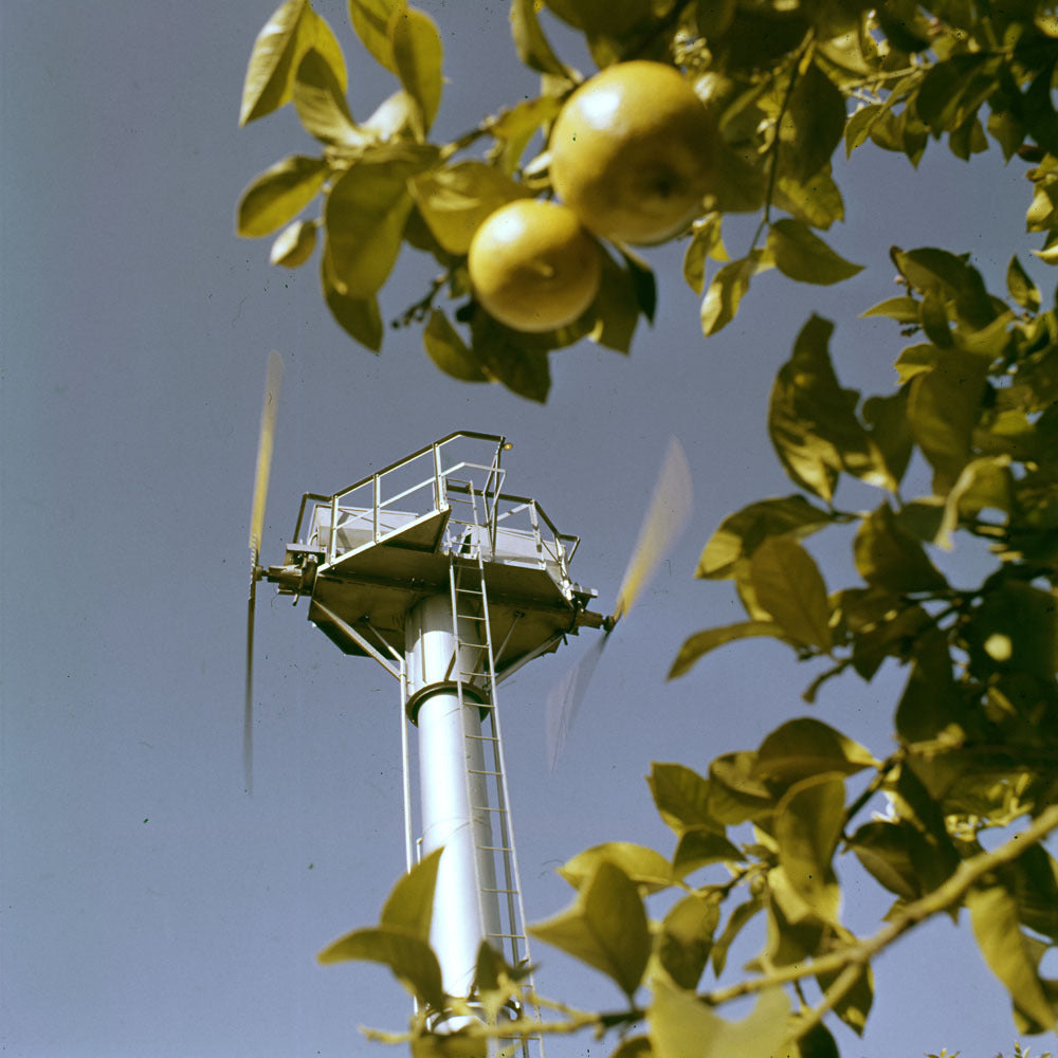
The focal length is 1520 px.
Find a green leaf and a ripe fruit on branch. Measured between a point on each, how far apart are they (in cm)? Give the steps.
Green leaf: pixel (819, 419), depth ≈ 79.0 cm
Ripe fruit on branch: pixel (634, 152), depth ≈ 71.4 cm
Offset across the image ≈ 15.7 cm
Depth offset = 79.0 − 71.4 = 7.6 cm
Distance = √(offset across the image² + depth offset²) = √(15.7² + 7.6²) = 17.4 cm
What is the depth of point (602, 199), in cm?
73.2
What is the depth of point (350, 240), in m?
0.759
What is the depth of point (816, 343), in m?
0.776
